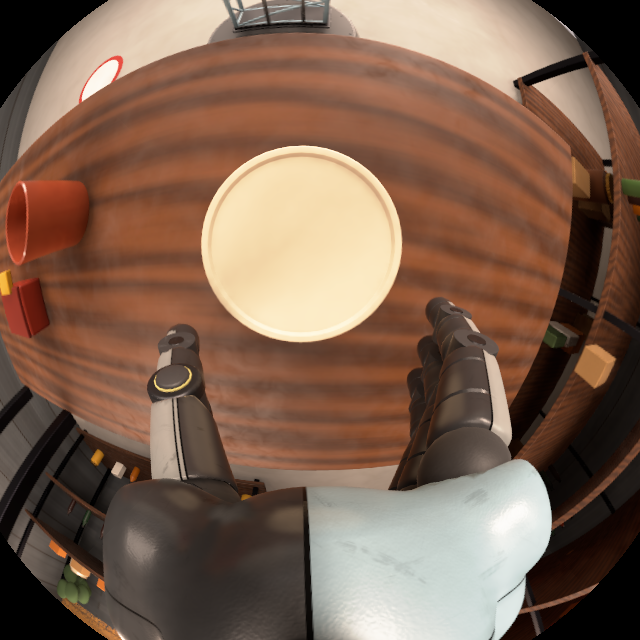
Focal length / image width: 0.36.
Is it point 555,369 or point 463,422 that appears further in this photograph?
point 555,369

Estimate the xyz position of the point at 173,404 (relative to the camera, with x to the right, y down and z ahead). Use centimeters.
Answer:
(-5.8, 3.4, 7.5)

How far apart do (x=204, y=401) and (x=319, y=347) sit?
151mm

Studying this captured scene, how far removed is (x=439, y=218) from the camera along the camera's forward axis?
0.187 m

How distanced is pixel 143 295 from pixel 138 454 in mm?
2725

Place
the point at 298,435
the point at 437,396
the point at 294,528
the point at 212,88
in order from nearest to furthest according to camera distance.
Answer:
the point at 294,528
the point at 437,396
the point at 212,88
the point at 298,435

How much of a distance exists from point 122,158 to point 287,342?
0.282 m

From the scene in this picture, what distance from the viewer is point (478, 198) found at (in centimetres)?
17.7

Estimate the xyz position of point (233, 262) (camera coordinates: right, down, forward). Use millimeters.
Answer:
(-53, -35, 132)

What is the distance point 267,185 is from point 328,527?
142mm

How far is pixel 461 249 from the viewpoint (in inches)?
7.85

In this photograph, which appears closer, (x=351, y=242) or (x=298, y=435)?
(x=351, y=242)

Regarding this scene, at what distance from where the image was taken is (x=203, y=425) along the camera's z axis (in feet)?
0.242

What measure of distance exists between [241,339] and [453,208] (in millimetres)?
253

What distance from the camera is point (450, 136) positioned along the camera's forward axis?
151mm

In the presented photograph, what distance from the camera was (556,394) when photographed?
1631 mm

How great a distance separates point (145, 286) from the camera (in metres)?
0.200

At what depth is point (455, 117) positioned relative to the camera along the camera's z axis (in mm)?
140

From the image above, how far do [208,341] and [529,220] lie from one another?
0.409 m

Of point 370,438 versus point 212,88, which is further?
point 370,438

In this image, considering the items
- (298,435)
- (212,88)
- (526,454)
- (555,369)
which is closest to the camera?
(212,88)

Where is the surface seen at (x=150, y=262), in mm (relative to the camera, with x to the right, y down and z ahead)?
(-176, -60, 190)

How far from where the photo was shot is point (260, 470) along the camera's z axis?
1.645m
